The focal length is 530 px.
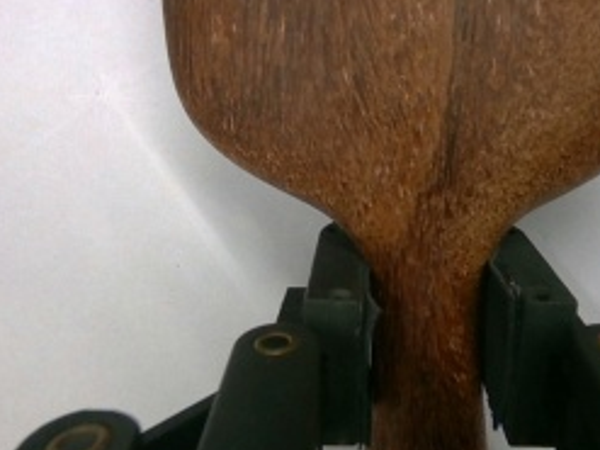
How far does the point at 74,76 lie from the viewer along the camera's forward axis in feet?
0.40

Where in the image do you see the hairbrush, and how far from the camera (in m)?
(423, 71), 0.061 m

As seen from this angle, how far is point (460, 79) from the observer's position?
0.06m

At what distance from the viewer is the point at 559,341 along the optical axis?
6.3 cm

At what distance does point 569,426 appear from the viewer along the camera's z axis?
2.45 inches

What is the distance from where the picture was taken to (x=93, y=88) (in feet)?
0.39

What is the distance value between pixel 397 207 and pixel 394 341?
1.9cm

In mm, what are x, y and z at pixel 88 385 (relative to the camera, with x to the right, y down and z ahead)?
(-43, 34, 117)

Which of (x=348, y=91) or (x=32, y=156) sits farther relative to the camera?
(x=32, y=156)

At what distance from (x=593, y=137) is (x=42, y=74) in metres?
0.11

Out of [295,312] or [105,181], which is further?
[105,181]

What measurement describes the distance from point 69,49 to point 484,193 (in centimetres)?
9.8

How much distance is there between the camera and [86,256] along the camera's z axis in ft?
0.39

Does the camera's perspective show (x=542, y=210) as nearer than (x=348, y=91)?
No

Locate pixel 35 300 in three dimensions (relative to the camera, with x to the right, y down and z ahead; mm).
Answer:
(-55, 16, 119)

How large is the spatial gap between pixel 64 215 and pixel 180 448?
2.86 inches

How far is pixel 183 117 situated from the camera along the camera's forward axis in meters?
0.12

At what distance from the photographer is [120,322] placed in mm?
117
